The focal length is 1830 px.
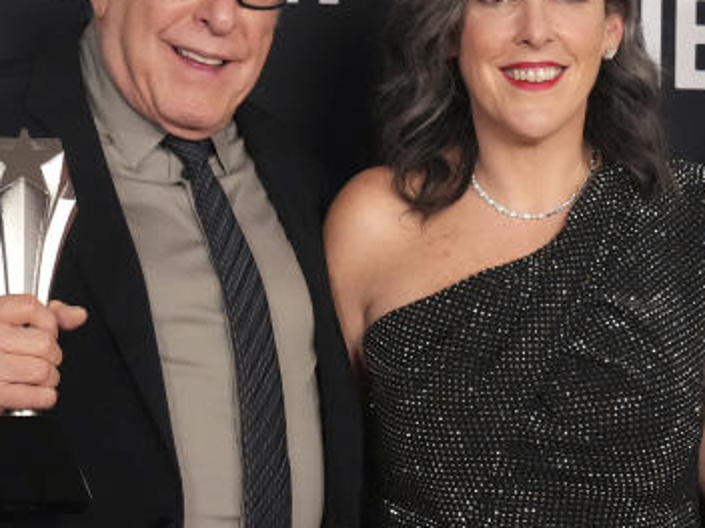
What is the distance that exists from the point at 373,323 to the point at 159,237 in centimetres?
27

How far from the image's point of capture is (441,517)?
2.10 metres

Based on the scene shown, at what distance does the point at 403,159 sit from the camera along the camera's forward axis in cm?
227

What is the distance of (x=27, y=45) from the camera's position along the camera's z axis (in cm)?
283

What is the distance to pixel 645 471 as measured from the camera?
2100 millimetres

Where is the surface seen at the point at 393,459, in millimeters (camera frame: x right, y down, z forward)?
(48, 228, 2140)

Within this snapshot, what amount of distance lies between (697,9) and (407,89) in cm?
75

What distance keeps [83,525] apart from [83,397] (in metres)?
0.14

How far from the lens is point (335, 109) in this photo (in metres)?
2.82

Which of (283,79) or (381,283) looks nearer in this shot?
(381,283)

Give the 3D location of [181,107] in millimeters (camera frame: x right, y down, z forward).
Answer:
(-193, -178, 2125)

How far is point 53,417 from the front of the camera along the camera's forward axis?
6.34ft

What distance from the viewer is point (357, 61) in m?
2.83

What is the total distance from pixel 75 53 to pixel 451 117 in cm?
46

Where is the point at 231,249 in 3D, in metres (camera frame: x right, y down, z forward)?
(-0.14, -0.02, 2.11)

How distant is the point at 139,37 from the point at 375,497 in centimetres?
60

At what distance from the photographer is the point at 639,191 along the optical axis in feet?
7.25

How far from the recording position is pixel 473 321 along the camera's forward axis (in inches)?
83.2

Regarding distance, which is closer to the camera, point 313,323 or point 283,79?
point 313,323

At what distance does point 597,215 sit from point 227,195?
44 cm

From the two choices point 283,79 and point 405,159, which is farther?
point 283,79
